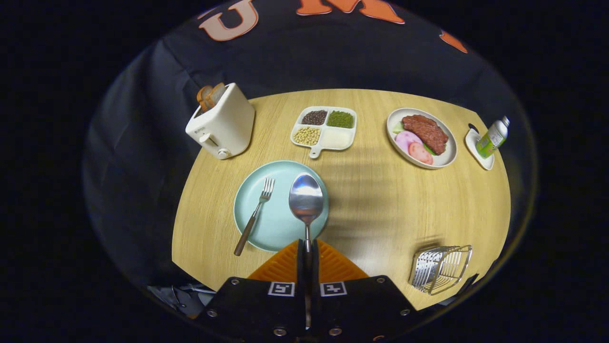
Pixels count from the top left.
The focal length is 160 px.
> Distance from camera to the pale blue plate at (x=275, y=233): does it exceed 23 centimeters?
yes
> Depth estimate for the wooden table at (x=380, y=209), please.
27.4 centimeters
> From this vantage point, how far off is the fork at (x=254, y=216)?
29.5 centimeters
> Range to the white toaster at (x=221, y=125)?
30.4 centimeters
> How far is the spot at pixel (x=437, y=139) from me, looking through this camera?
27.7 centimeters
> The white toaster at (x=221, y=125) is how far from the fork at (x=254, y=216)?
25.0 centimeters
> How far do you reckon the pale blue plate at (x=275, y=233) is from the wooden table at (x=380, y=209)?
21.5 centimeters
